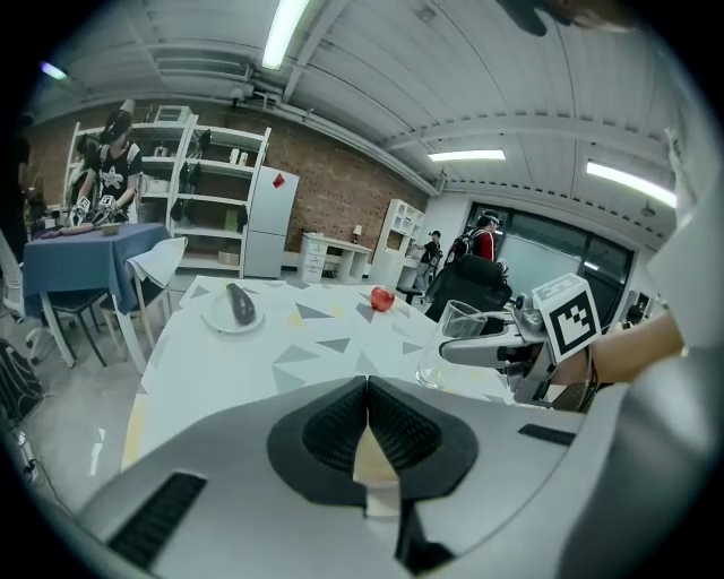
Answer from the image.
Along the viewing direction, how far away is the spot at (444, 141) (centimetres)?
The depth is 204.2 centimetres.

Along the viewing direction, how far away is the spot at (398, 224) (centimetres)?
The depth is 347.2 centimetres.

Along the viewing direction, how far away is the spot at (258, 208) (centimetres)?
The depth is 183.7 centimetres.

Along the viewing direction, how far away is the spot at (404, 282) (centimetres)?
The depth is 395.2 centimetres.

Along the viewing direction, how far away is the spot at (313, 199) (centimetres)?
The depth is 266.0 centimetres.

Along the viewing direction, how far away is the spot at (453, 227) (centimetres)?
The depth is 346.2 centimetres.

